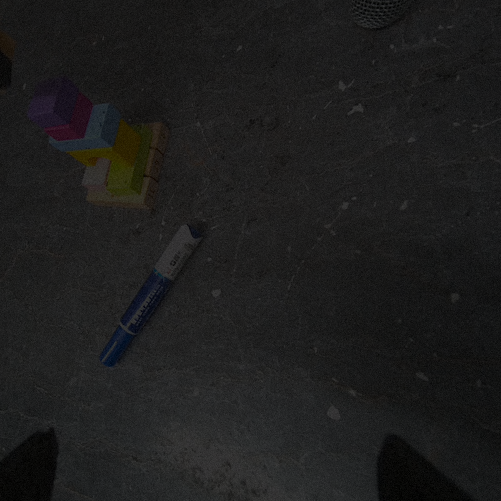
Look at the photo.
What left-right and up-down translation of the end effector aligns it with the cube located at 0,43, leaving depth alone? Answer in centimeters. Approximately 12.3 centimeters left and 10.6 centimeters up.
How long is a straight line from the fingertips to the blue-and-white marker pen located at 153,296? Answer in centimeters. Around 18.2 centimeters, I'd say.
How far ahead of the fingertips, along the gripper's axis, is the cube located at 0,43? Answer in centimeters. 16.4 centimeters more.
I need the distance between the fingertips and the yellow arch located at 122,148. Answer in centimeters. Something like 24.3 centimeters.
